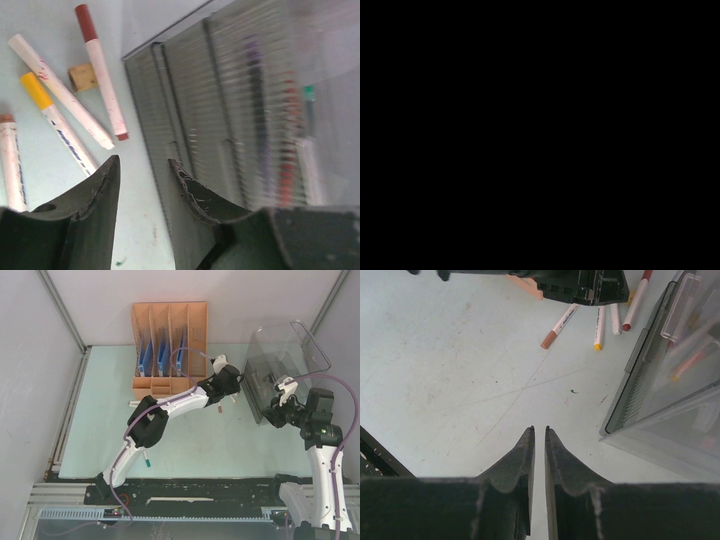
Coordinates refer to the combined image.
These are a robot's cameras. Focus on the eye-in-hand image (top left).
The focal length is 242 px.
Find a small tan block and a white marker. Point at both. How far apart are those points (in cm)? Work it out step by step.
Small tan block: pixel (82, 77), depth ≈ 21.4 cm
White marker: pixel (60, 90), depth ≈ 20.4 cm
Gap in the image plane ≈ 2.1 cm
Depth gap = 21.4 − 20.4 = 1.0 cm
Straight-line distance = √(gap in the image plane² + depth gap²) = √(2.1² + 1.0²) = 2.3 cm
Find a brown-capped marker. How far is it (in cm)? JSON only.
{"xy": [9, 163], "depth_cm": 18.2}
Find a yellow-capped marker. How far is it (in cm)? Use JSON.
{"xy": [57, 123], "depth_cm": 20.3}
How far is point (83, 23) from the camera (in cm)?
20.6
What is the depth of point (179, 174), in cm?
11.3
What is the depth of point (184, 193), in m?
0.091
